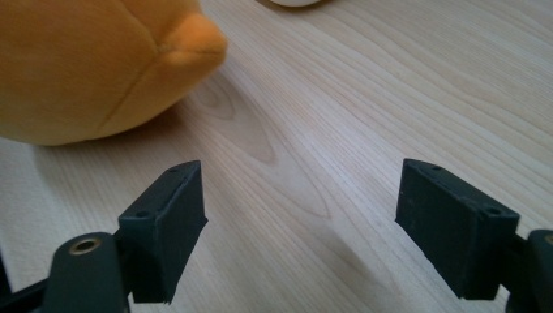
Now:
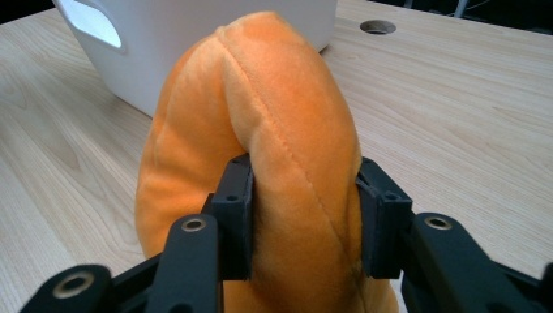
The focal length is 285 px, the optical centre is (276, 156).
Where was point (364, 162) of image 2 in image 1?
on the gripper
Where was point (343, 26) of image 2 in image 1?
out of view
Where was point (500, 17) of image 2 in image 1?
out of view
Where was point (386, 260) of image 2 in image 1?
on the gripper
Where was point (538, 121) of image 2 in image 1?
out of view
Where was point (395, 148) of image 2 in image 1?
[537, 62]
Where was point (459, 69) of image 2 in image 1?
out of view
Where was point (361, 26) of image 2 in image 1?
out of view
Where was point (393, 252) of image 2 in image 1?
on the gripper
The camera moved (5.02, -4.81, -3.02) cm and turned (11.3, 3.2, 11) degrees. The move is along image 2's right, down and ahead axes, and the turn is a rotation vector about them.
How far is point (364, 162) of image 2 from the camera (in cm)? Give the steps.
In image 1: it moves with the camera, so can't triangulate
Estimated depth ≈ 9.2 cm
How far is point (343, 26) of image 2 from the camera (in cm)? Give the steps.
In image 1: out of view, so can't triangulate
Estimated depth ≈ 40.4 cm
